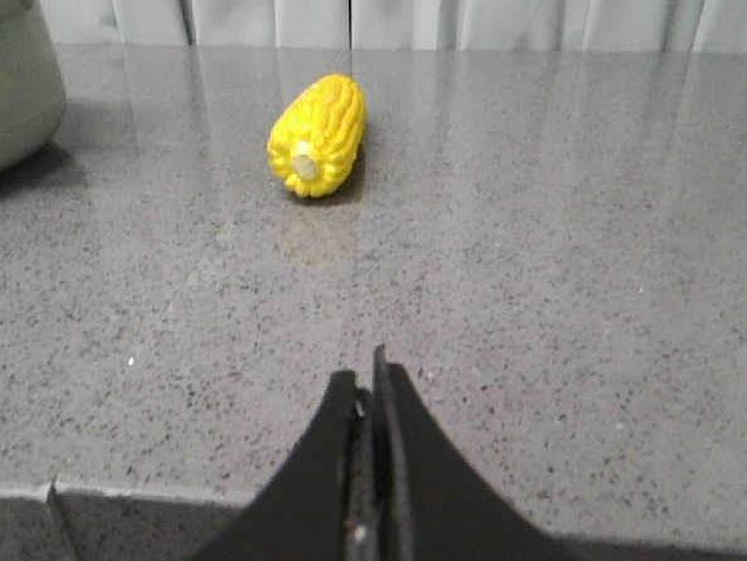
How do I reposition the tool tip sideways and up or down so it's aimed at the pot at pixel (14,91)? No need to be exact.
Left by 21 centimeters / up by 3 centimeters.
lateral offset of the corn at pixel (314,143) from the gripper fingers? No need to be exact.
Left by 3 centimeters.
What's the range from the camera to the corn at pixel (314,143)? No need to be exact.
Approx. 34 centimeters.
how far forward must the claw go to be level with the pot at pixel (14,91)
No need to be exact.
Approx. 27 centimeters.
